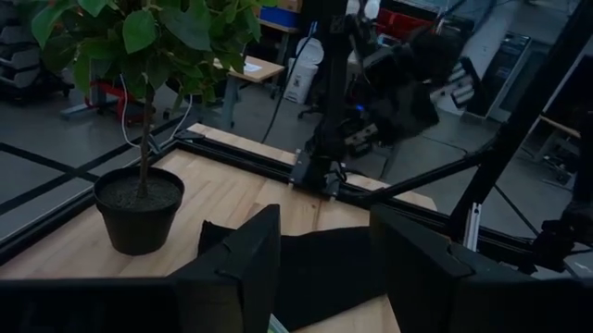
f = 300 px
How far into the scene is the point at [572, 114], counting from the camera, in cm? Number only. 481.6
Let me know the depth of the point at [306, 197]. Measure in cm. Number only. 72.3
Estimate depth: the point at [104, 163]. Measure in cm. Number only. 218.2
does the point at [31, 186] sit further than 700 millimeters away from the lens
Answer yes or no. yes
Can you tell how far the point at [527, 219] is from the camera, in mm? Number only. 3152
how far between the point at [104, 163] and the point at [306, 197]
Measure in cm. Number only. 205.6
